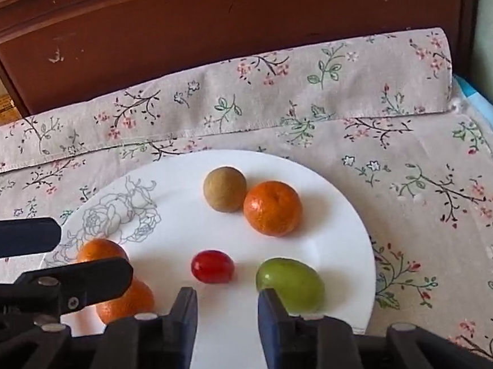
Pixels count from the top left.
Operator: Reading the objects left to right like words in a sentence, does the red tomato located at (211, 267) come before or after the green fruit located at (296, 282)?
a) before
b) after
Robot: a
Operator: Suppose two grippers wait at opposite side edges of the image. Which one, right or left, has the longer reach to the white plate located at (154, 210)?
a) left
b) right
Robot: b
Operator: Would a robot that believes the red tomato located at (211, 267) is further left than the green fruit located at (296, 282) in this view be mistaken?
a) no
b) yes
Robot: a
